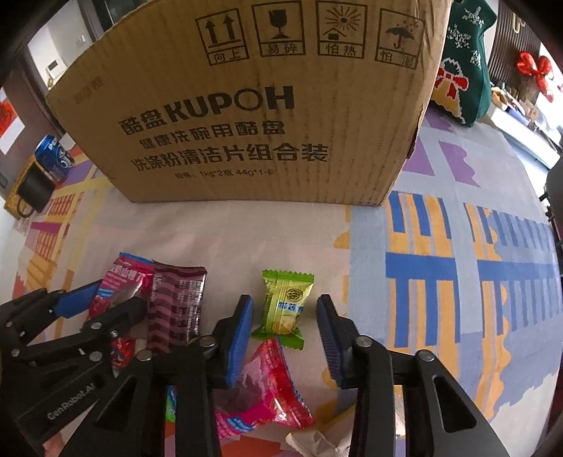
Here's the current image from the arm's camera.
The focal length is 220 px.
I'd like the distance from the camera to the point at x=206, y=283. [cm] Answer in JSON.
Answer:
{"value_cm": 13.9}
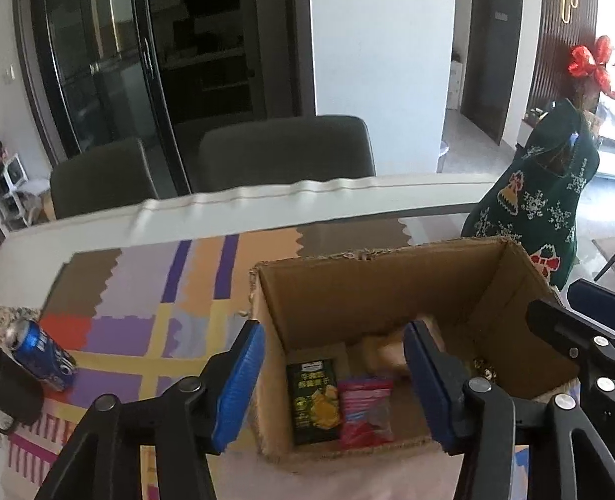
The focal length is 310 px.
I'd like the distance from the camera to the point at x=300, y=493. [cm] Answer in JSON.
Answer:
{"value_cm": 22.5}
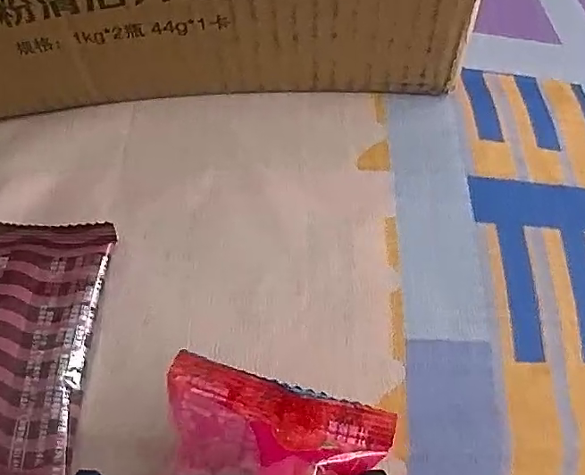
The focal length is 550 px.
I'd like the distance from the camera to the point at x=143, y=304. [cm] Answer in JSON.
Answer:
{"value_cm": 15.4}
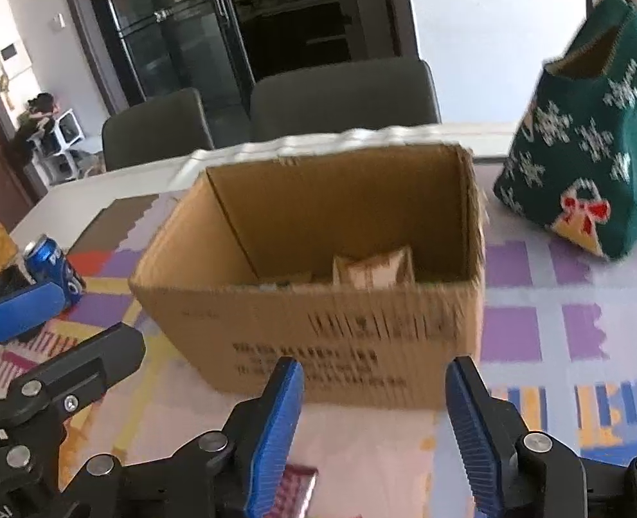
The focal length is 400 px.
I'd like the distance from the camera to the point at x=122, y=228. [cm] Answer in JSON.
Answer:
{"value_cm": 66.6}
